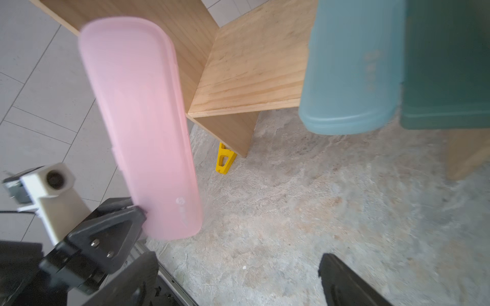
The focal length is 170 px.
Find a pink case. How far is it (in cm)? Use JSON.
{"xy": [126, 48], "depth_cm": 14.4}
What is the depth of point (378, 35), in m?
0.15
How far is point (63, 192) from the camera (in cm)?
21.9
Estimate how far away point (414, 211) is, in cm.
26.4
